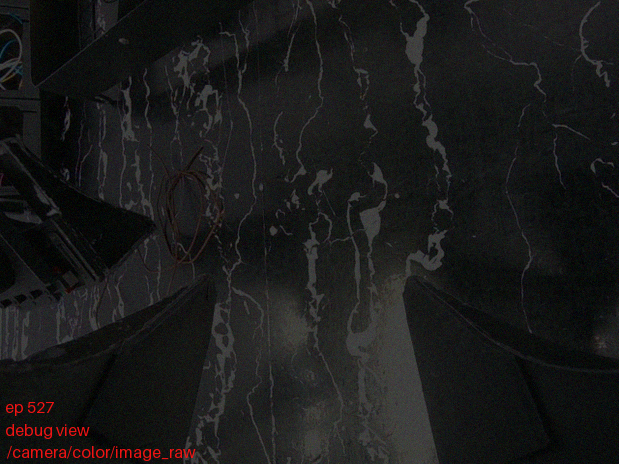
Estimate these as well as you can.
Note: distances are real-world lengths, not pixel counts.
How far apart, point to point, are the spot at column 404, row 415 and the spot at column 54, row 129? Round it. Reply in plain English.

The distance is about 55 cm.

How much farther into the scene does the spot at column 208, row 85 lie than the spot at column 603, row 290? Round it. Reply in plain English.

16 cm more distance.

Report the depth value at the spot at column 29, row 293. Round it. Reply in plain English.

Its depth is about 24 cm.

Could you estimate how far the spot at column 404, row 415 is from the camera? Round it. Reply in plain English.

About 22 cm from the camera.

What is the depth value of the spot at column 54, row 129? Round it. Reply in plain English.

Somewhere near 50 cm.

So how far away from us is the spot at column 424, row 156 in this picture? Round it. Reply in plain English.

The depth is 22 cm.

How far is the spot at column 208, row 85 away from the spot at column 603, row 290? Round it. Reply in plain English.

32 cm

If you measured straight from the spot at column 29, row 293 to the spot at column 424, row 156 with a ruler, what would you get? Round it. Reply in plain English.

Looks like 26 cm.

